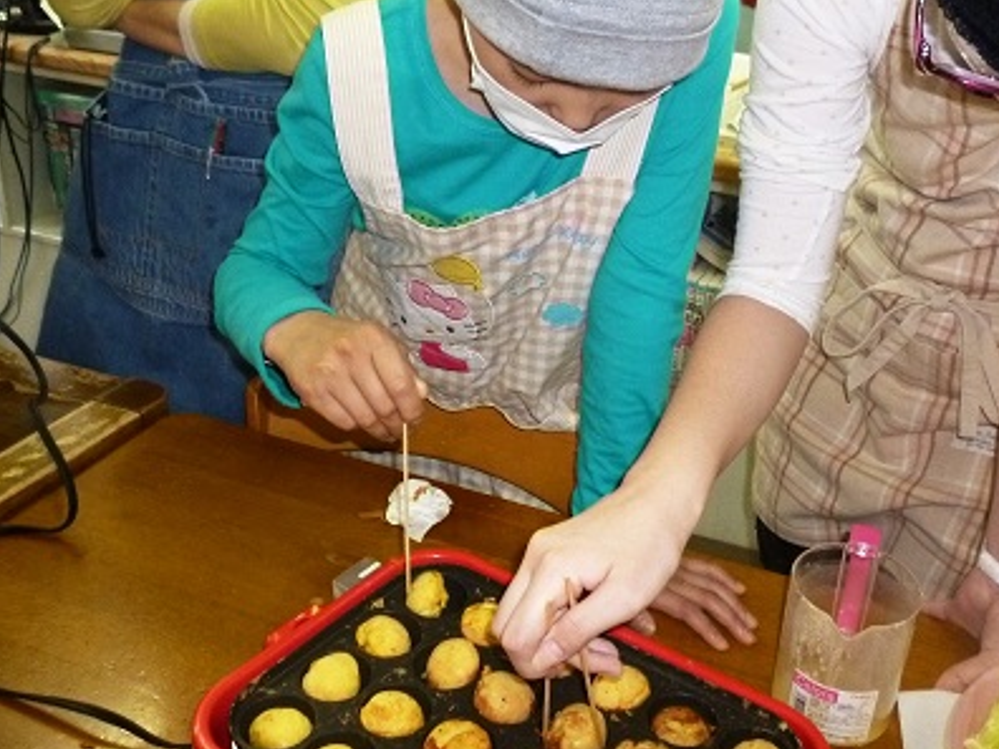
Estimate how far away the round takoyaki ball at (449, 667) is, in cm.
81.7
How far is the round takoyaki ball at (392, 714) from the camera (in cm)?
77.5
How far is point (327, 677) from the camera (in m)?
0.777
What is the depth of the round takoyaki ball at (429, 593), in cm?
86.3
